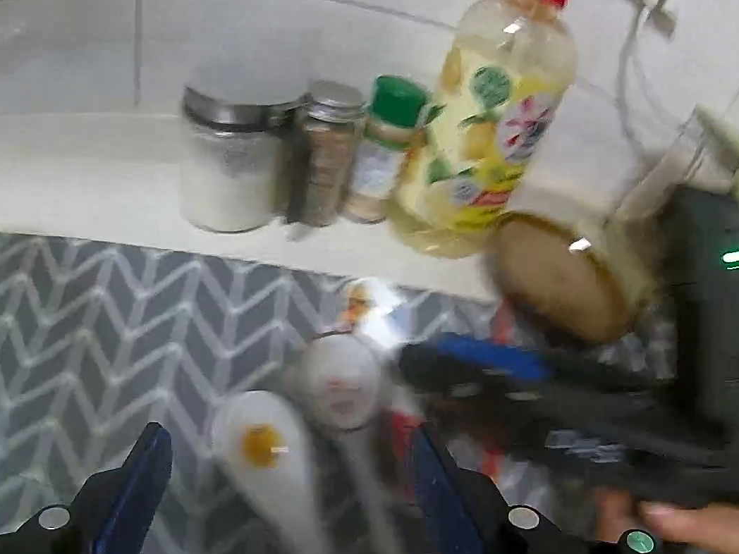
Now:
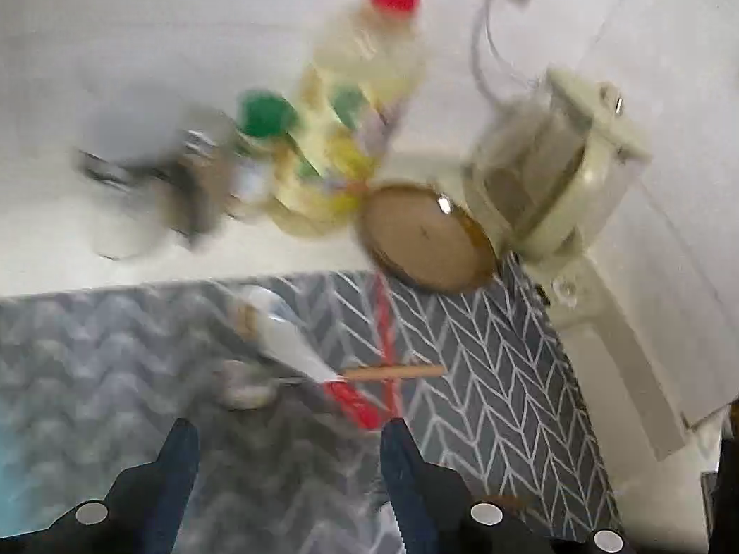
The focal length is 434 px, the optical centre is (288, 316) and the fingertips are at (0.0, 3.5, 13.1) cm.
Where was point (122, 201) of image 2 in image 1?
[222, 153]
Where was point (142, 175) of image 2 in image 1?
[251, 121]
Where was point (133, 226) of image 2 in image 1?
[230, 188]
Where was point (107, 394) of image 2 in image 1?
[151, 364]
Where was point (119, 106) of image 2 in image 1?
[241, 64]
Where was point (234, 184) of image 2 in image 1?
[356, 176]
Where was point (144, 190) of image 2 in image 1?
[250, 141]
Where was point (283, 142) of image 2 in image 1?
[416, 137]
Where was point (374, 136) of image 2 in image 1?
[516, 142]
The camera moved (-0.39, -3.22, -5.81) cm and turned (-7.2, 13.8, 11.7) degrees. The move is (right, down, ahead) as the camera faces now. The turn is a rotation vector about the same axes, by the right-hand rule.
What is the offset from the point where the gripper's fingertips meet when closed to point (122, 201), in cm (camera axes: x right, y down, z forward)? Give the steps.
Same point in image 1: (222, 153)
Lens distortion: large, but it mostly cancels out here
Without the rotation = (222, 153) rotated by (7.2, -13.8, -11.7) degrees = (58, 102)
Parallax in y = 102 - 201 = -99 px
Pixels from centre = 102 - 316 = -214 px
Depth = (focal length · move down - pixels from centre · move ahead) / parallax = (434 · (-3.22) - (-214) · (-5.81)) / (-99) = (-1397.48 - 1243.34) / (-99) = -2640.82 / (-99) = 26.7 cm
Right of the camera ≈ -11.0 cm
Down from the camera ≈ -7.7 cm
Offset = (right, down, depth) - fingertips = (-11.0, -7.7, 26.7) - (0.0, 3.5, 13.1) = (-11.0, -11.2, 13.6) cm
Would closing now pinch that exact spot? no
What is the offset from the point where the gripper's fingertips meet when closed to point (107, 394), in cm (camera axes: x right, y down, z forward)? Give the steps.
Same point in image 1: (151, 364)
Lens distortion: too large to triangulate
Depth ≈ 26.3 cm
Right of the camera ≈ -11.8 cm
Down from the camera ≈ 5.1 cm
Offset = (right, down, depth) - fingertips = (-11.8, 5.1, 26.3) - (0.0, 3.5, 13.1) = (-11.8, 1.6, 13.2) cm
Would closing now pinch that exact spot? no
